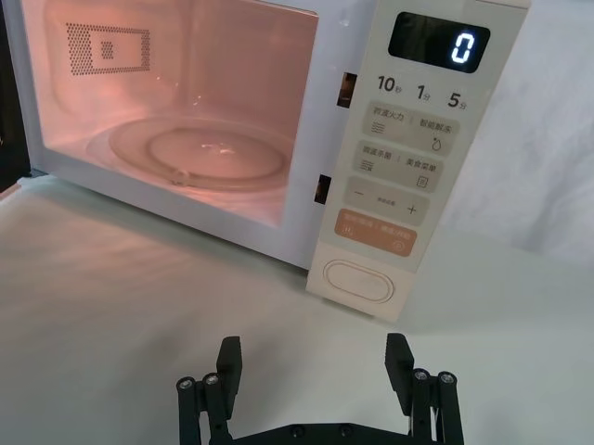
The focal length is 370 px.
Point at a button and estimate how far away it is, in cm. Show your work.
Position in the image: (357, 281)
Edges: (324, 269), (392, 293)
Apparent span = √((392 − 324)² + (293 − 269)²) = 72 px
True span ≈ 5.8 cm
Distance from the camera = focal length × true span ÷ apparent span = 370 × 5.8 ÷ 72 = 29.8 cm
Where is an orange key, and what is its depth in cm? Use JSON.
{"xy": [376, 235], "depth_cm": 27.4}
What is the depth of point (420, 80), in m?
0.223
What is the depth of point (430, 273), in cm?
41.0
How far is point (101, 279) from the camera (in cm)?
30.0
